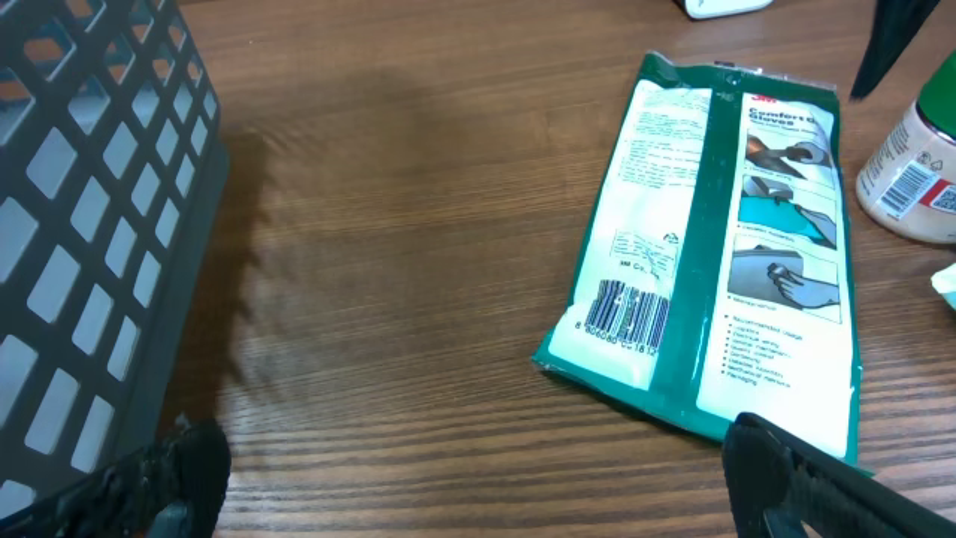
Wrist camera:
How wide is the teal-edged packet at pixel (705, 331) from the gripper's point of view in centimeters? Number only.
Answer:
13.2
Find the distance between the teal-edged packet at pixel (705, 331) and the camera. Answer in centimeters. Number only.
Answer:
22.8
